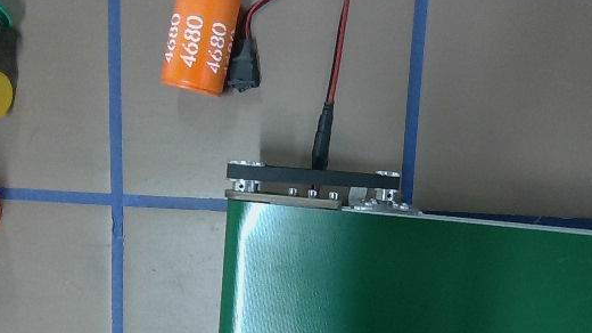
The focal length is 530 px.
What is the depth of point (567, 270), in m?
0.359
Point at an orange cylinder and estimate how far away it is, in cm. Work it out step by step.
Location: (204, 16)
Edges: (170, 26), (232, 39)
Span in pixels = sqrt((232 - 170)^2 + (39 - 26)^2) = 63 px
Physical span: about 4.5 cm
Depth = focal length * physical span / span in pixels = 530 * 4.5 / 63 = 37.9 cm
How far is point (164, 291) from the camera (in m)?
0.446
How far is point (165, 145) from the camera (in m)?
0.420
